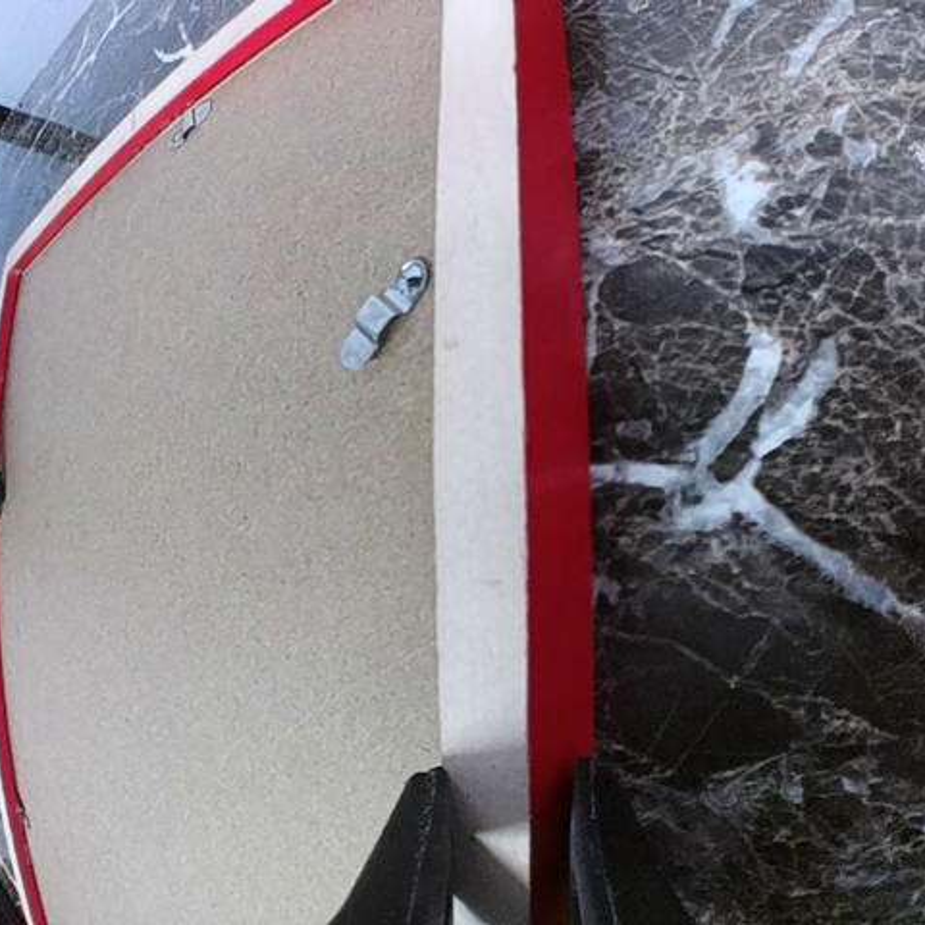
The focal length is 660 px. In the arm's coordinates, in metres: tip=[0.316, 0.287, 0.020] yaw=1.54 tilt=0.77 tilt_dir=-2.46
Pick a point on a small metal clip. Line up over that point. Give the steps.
Small metal clip: at (382, 309)
Spot straight below the gripper: (511, 798)
Gap right in the picture ~ -0.029 m
Gap up in the picture ~ 0.083 m
Picture right, in the arm's axes = (cos(yaw), sin(yaw)) = (cos(1.54), sin(1.54)) = (0.031, 1.000)
Picture up, in the arm's axes = (-sin(yaw), cos(yaw)) = (-1.000, 0.031)
Move = gap right * picture right + gap up * picture up = -0.029 * (0.031, 1.000) + 0.083 * (-1.000, 0.031) = (-0.084, -0.026) m
New position = tip + move = (0.316, 0.287) + (-0.084, -0.026) = (0.232, 0.261) m
Length of the move = sqrt((-0.084)**2 + (-0.026)**2) = 0.088 m
Lined up already (within 0.02 m)? 0.088 >= 0.02, so no
